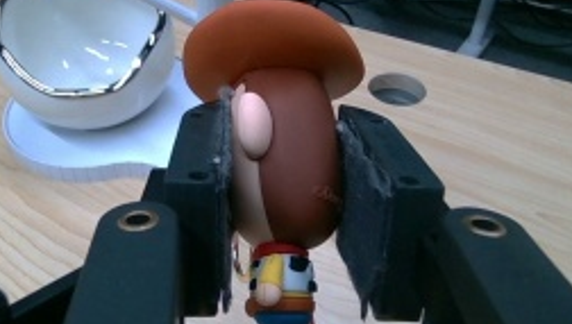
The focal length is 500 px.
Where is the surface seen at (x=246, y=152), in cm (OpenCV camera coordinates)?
(-0.8, -0.2, 9.2)

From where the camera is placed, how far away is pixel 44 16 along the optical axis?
36.6cm

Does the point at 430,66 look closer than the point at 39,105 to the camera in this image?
No

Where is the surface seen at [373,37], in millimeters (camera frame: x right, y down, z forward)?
(88, -128, 507)

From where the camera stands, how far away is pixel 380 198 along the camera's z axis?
79mm

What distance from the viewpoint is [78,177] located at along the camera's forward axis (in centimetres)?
35.1

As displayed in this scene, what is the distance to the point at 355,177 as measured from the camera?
9.1 cm

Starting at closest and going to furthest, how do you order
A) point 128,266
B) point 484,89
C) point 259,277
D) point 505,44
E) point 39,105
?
point 128,266
point 259,277
point 39,105
point 484,89
point 505,44

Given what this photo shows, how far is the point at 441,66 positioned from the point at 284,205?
41.7 centimetres

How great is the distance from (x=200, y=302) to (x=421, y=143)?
33.4 centimetres

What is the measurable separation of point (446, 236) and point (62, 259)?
289 mm

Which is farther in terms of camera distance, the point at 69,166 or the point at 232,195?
the point at 69,166

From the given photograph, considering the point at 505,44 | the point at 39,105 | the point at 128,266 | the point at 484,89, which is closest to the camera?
the point at 128,266

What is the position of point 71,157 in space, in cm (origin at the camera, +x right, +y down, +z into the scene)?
(-15.9, -0.3, 35.4)

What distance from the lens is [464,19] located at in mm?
1854

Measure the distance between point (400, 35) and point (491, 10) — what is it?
0.310 m

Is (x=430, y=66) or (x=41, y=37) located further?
(x=430, y=66)

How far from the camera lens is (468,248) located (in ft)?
0.222

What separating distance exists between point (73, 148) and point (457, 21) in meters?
1.758

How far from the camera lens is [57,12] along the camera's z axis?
14.66 inches

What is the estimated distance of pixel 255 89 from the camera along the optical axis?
0.324 feet

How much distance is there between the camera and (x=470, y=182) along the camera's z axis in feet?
1.192

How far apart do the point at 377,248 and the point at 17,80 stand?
1.033 ft
